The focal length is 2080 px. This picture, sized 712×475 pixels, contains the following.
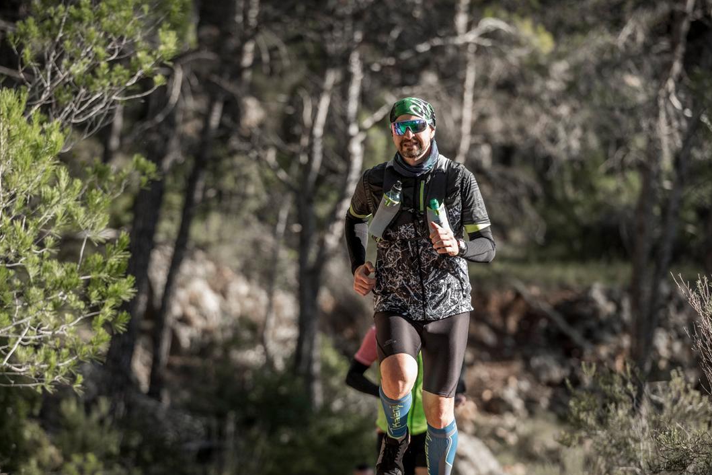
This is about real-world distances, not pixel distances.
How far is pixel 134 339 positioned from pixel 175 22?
14853mm

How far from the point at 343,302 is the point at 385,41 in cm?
1699

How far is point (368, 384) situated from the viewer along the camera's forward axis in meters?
13.0

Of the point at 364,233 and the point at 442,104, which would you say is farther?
the point at 442,104

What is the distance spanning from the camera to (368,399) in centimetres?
3572

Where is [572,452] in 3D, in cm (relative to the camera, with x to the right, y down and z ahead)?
(224, 222, 2156)

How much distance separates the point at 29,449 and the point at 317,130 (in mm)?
12313

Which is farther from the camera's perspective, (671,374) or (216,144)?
(216,144)

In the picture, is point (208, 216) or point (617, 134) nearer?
point (617, 134)

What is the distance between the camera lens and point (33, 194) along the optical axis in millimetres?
12666

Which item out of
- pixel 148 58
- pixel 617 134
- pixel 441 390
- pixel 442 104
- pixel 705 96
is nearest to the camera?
pixel 441 390

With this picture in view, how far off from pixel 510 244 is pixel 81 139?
41.5 m

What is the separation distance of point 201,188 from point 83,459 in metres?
13.1

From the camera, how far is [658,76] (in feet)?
99.7

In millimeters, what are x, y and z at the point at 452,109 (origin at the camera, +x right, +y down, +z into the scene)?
(1765, -2352, 38272)

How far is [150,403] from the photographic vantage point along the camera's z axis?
3083cm

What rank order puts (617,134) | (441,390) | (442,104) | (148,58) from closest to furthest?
(441,390) → (148,58) → (617,134) → (442,104)

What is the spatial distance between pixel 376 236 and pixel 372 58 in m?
24.5

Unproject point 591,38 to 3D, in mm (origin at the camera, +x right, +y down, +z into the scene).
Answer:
(3561, -3007, 31573)

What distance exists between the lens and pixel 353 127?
31.2 m

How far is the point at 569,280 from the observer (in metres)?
52.1

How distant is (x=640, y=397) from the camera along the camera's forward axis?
17.9 metres

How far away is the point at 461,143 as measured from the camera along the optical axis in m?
36.8
